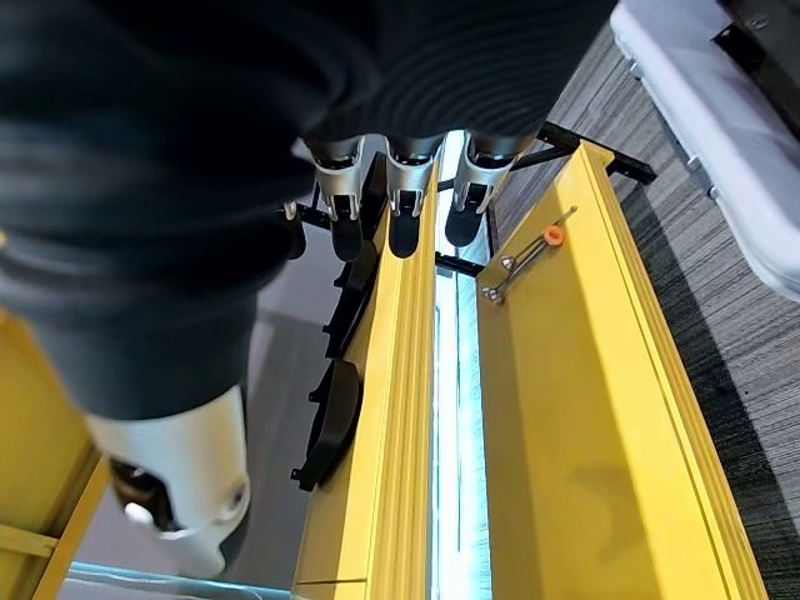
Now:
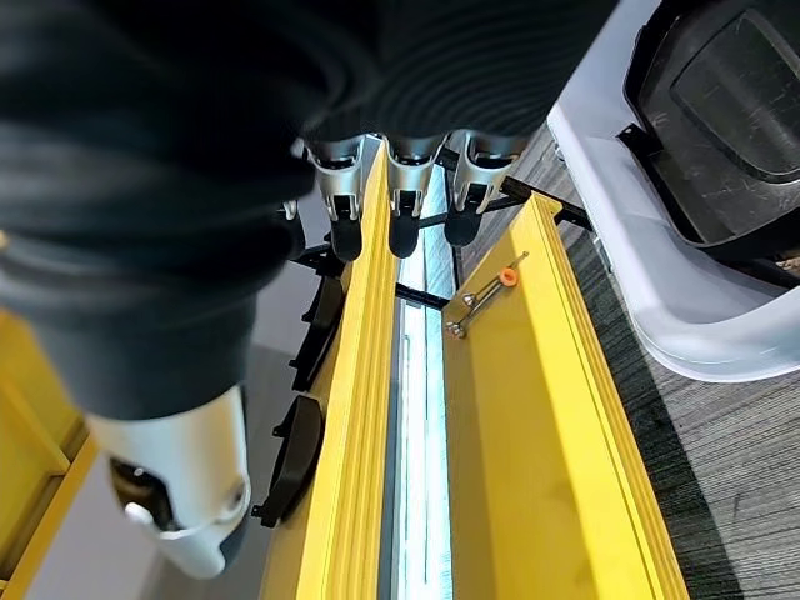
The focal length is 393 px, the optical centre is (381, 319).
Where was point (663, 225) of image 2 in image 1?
[775, 140]
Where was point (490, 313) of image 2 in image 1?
[532, 276]
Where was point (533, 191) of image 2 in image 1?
[582, 140]
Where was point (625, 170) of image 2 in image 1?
[721, 81]
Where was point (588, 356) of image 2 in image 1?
[647, 317]
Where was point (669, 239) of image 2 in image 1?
[784, 156]
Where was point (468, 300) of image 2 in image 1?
[506, 263]
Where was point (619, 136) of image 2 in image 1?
[715, 40]
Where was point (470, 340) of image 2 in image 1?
[509, 307]
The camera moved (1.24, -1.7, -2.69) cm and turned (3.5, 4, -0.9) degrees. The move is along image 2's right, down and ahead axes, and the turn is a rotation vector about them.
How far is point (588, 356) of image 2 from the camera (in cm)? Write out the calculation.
In image 1: (647, 317)
Lens distortion: small
With the camera's turn undone = (647, 317) rotated by (-3.5, -4, 0.9) degrees = (609, 344)
Parallax in x = 609 - 588 = 21 px
Pixels from centre = 609 - 381 = 228 px
Depth = (focal length * move right - pixels from centre * move ahead) / parallax = (393 * 1.24 - 228 * (-2.69)) / 21 = (487.32 - (-613.32)) / 21 = 1100.64 / 21 = 52.4 cm
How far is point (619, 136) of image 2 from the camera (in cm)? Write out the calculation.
In image 1: (715, 40)
Lens distortion: small
With the camera's turn undone = (715, 40) rotated by (-3.5, -4, 0.9) degrees = (663, 93)
Parallax in x = 663 - 619 = 44 px
Pixels from centre = 663 - 381 = 282 px
Depth = (focal length * move right - pixels from centre * move ahead) / parallax = (393 * 1.24 - 282 * (-2.69)) / 44 = (487.32 - (-758.58)) / 44 = 1245.9 / 44 = 28.3 cm
